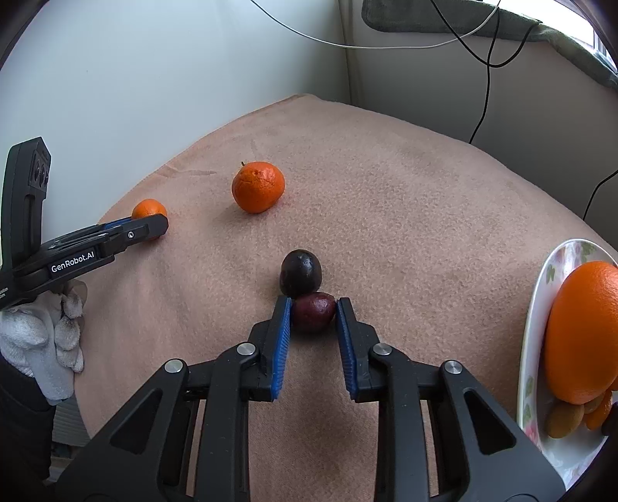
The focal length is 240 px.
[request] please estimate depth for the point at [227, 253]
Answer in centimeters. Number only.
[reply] 16.4
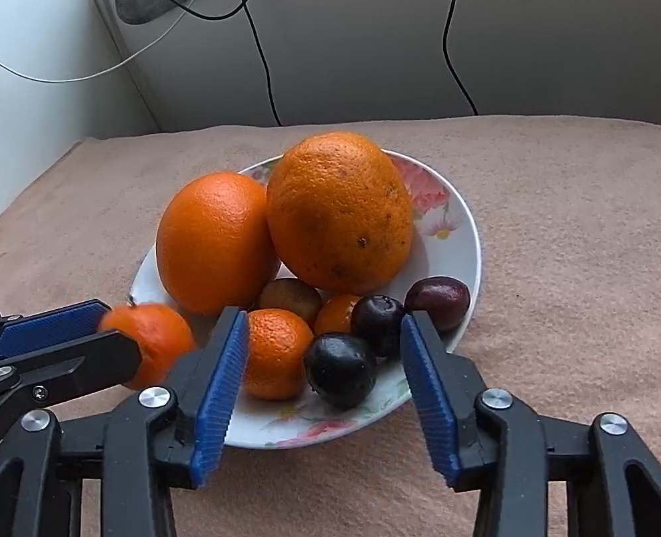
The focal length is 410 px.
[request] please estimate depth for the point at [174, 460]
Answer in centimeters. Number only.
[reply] 6.8
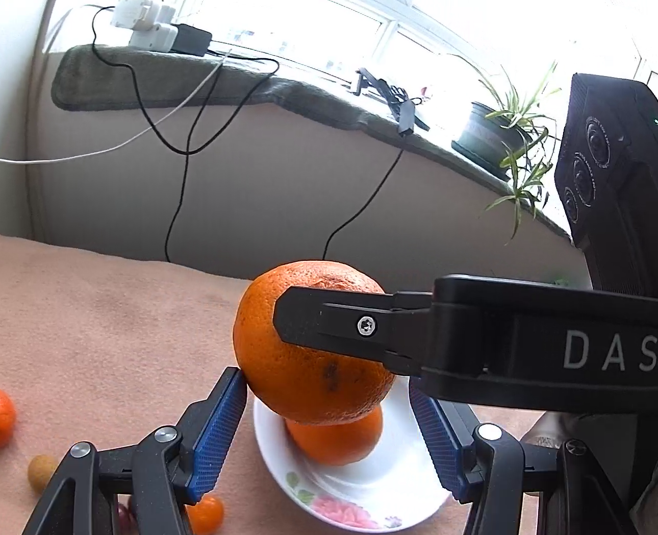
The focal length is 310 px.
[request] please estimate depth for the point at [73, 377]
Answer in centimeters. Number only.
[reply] 16.5
